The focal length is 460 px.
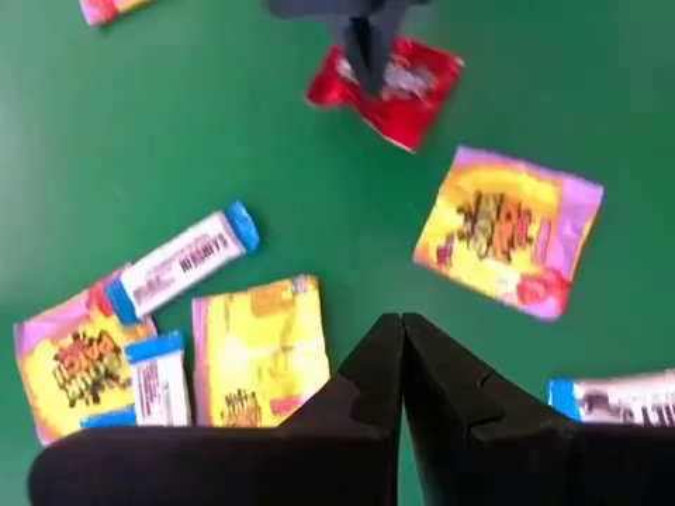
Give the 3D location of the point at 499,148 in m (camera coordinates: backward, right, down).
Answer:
(-0.255, 0.093, -0.060)

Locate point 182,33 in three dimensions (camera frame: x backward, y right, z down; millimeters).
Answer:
(-329, -110, -156)

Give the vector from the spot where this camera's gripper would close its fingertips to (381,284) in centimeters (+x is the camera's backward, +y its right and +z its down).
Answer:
(-13.6, 0.8, -0.3)

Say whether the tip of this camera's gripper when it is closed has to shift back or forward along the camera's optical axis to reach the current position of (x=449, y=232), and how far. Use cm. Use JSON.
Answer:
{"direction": "forward", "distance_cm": 13.0}

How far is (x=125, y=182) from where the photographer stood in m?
0.299

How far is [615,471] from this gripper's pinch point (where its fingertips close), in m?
0.074

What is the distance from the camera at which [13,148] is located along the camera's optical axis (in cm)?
32.6

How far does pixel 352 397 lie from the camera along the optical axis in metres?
0.065

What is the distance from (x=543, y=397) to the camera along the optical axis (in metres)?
0.211

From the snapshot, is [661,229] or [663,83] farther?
[663,83]

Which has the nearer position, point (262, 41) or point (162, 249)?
point (162, 249)

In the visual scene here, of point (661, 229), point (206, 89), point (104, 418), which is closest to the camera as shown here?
point (661, 229)

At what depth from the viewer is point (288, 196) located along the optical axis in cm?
27.2

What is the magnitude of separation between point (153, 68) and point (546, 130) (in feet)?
0.864

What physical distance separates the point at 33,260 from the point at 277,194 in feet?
0.529

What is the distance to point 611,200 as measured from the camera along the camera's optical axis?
0.233 m

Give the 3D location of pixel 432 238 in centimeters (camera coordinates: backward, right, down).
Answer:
(-24.1, 5.1, -0.8)

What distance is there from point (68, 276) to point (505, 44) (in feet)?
0.996

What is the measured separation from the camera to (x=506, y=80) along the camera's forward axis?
0.267m

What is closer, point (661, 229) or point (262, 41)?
point (661, 229)

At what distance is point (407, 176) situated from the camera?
0.856 feet

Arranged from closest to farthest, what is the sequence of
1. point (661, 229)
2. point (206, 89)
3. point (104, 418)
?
1. point (661, 229)
2. point (104, 418)
3. point (206, 89)

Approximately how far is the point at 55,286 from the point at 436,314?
229 millimetres

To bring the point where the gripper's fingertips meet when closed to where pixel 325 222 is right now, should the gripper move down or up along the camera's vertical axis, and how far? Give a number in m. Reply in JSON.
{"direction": "up", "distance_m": 0.037}

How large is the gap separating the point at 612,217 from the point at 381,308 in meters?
0.131

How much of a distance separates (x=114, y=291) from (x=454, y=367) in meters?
0.242

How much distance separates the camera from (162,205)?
287 millimetres
